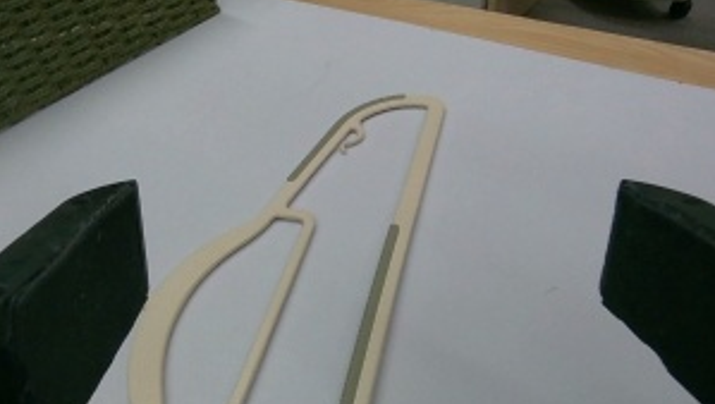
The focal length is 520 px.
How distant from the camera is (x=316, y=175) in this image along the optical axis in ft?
1.100

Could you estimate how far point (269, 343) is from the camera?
0.822ft

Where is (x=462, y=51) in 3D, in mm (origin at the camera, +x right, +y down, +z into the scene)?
(87, -126, 433)

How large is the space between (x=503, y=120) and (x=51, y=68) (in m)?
0.365

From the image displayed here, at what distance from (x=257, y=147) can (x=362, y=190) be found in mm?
90

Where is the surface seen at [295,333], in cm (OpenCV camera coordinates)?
(-3.0, 6.3, 25.3)

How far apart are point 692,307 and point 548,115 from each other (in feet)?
0.991

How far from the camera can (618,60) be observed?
44.0 cm

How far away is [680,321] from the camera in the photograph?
0.270 ft

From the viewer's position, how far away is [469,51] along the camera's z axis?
1.418 feet

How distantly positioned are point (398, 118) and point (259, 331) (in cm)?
18.8

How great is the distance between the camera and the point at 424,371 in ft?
0.773

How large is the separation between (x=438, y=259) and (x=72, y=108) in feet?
1.092

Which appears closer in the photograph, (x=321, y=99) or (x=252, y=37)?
(x=321, y=99)

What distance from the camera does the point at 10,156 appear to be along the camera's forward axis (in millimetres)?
378

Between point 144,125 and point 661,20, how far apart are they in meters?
1.751

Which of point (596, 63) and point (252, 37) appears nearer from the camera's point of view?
point (596, 63)

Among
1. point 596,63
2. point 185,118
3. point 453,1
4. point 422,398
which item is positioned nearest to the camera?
point 422,398

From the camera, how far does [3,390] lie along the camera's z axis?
0.059 meters

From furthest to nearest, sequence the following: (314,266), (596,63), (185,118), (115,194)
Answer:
(596,63) > (185,118) > (314,266) > (115,194)

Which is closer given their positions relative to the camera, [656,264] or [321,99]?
[656,264]

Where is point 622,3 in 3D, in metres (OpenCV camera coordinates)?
(0.885, -0.664, 1.744)

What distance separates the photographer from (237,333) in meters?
0.255
